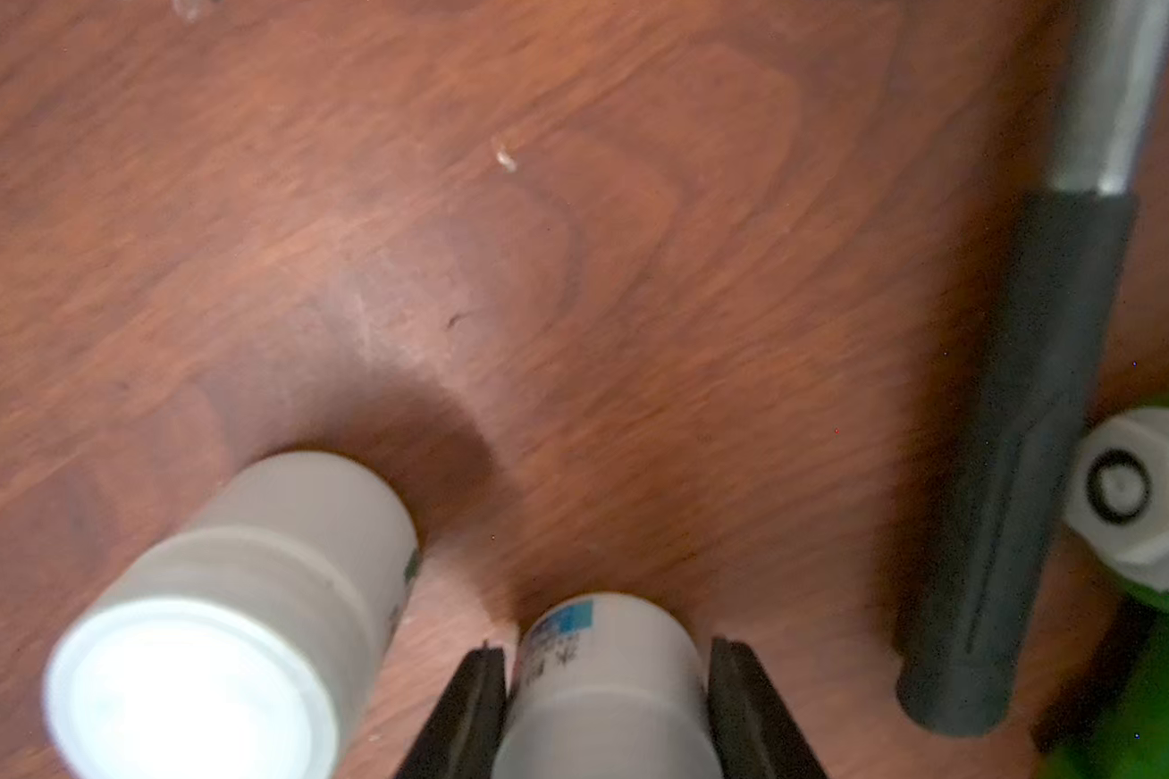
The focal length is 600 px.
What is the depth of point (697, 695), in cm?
8.6
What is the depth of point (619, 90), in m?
0.080
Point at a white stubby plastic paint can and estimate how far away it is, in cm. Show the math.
Location: (213, 671)
Endpoints: (149, 550), (348, 745)
Size in pixels = √((348 − 149)² + (745 − 550)²) = 279 px
Actual size ≈ 3.2 cm
Depth = focal length × actual size / size in pixels = 600 × 3.2 / 279 = 6.9 cm
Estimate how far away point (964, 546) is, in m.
0.089
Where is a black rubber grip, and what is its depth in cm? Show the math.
Location: (988, 548)
Endpoints: (939, 731), (1085, 194)
Size in pixels = √((1085 − 939)² + (731 − 194)²) = 556 px
Actual size ≈ 7.9 cm
Depth = focal length × actual size / size in pixels = 600 × 7.9 / 556 = 8.5 cm
